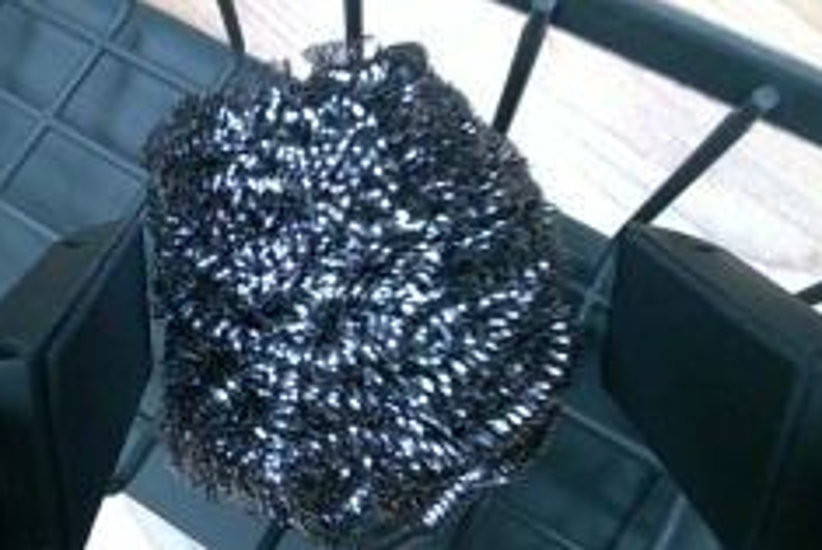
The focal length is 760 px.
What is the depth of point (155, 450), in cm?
16.3
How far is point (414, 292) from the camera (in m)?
0.080
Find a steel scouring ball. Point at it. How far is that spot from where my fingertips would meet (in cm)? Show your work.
Where the fingertips would meet: pixel (377, 292), depth ≈ 11.2 cm
Steel scouring ball: pixel (358, 296), depth ≈ 8.0 cm
Forward = object depth − fingertip depth = 8.0 − 11.2 = -3.2 cm
Right of the fingertips ≈ -0.4 cm
Down from the fingertips ≈ -0.1 cm
Distance = √(forward² + right² + down²) = √((-3.2)² + (-0.4)² + (-0.1)²) = 3.2 cm
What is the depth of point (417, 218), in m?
0.081
